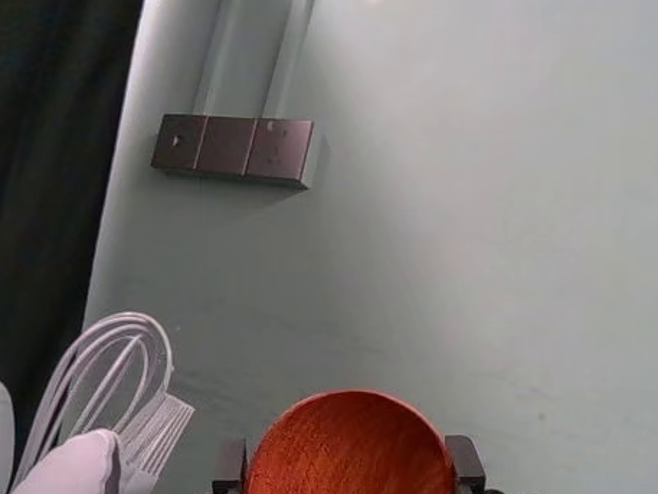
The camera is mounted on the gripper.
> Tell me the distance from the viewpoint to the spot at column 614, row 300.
63.7 cm
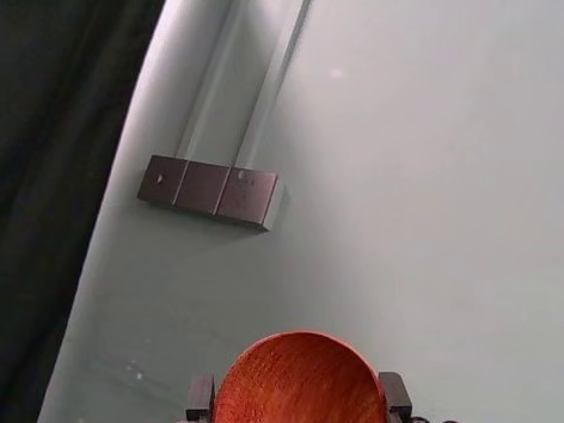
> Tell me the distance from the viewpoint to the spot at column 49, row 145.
81.4 cm
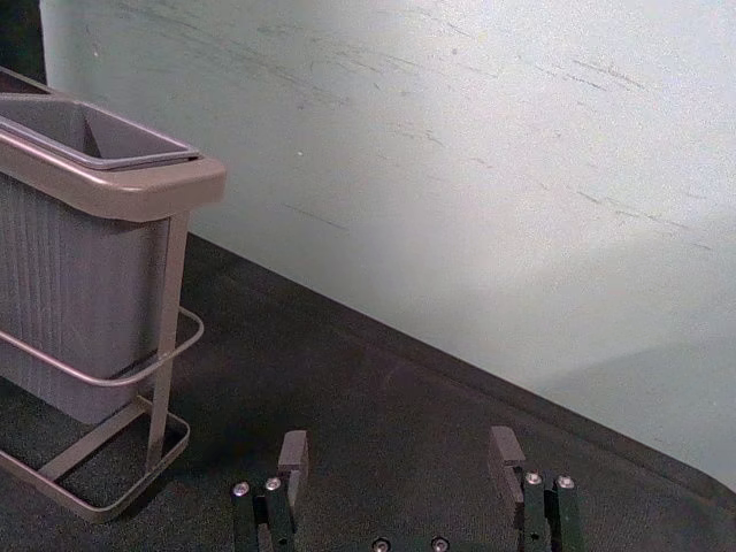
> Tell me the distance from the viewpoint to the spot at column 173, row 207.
15.1 cm
